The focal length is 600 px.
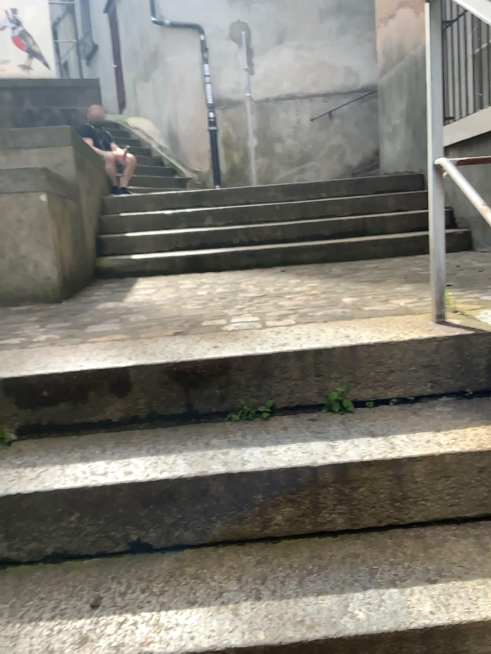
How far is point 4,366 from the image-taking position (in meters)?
1.59

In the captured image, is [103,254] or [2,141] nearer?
[2,141]

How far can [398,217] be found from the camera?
4606mm

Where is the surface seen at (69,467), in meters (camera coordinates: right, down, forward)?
(-0.38, 0.30, 1.31)

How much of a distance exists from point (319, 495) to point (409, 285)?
1439 mm

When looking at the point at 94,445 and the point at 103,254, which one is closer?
the point at 94,445

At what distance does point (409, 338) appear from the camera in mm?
1579

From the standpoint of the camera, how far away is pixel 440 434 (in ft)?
4.51

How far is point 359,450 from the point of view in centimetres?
133

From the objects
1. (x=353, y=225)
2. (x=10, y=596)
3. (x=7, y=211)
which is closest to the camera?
(x=10, y=596)

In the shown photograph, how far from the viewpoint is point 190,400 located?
62.4 inches

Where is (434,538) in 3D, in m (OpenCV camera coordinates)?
(0.40, 0.45, 1.28)

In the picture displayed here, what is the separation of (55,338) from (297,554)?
111 centimetres

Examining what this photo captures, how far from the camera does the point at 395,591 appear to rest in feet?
3.64

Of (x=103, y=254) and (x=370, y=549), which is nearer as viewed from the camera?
(x=370, y=549)

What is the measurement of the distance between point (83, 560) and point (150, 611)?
9.6 inches

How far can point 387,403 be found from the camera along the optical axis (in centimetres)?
160

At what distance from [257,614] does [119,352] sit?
813 millimetres

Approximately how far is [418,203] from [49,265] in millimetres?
2997

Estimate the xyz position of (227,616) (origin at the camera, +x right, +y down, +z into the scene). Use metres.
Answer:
(-0.03, 0.52, 1.08)

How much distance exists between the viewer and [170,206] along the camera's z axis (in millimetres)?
4859

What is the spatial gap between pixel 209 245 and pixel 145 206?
0.72 m

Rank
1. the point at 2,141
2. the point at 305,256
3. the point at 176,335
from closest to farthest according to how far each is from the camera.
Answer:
the point at 176,335, the point at 2,141, the point at 305,256
